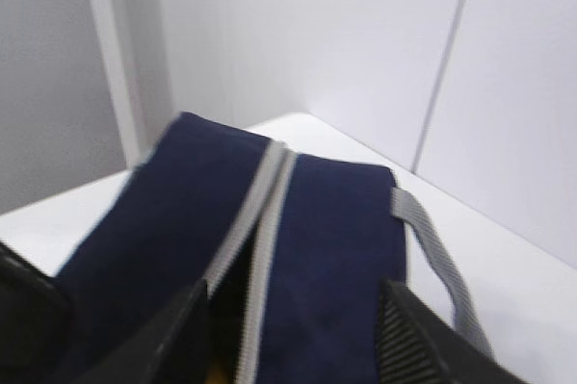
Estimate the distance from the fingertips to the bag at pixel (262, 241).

7.8 centimetres.

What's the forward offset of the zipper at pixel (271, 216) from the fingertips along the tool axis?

8.6 centimetres.

